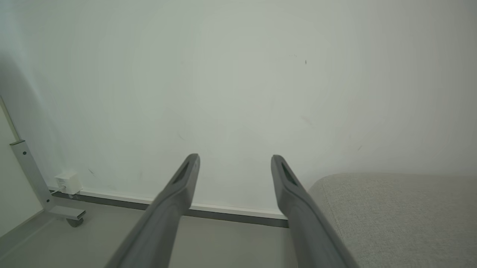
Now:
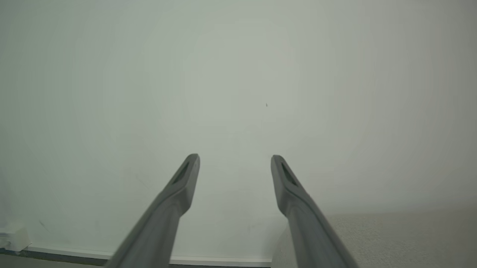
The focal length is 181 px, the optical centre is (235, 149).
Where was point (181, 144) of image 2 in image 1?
[217, 100]
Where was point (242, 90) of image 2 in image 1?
[281, 43]
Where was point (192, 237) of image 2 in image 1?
[223, 188]
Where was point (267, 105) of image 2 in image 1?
[306, 60]
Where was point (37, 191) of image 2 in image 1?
[86, 142]
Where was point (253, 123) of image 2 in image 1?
[290, 79]
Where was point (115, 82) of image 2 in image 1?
[155, 36]
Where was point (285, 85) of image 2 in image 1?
[327, 38]
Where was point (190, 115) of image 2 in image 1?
[227, 70]
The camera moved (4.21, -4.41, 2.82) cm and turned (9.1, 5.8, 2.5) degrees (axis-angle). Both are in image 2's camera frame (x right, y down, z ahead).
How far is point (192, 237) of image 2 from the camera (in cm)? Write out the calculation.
In image 1: (223, 188)
Lens distortion: small
Corrected for the turn = (223, 188) rotated by (-9.1, -5.8, -2.5) degrees = (206, 221)
Shift in y = 221 - 237 = -16 px
Pixels from centre = 221 - 149 = 72 px
Depth = (focal length * move down - pixels from centre * move ahead) / shift = (181 * (-4.41) - 72 * 2.82) / (-16) = (-798.21 - 203.04) / (-16) = -1001.25 / (-16) = 62.6 cm
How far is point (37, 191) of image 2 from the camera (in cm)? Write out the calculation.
In image 1: (86, 142)
Lens distortion: too large to triangulate
Depth ~ 63.2 cm
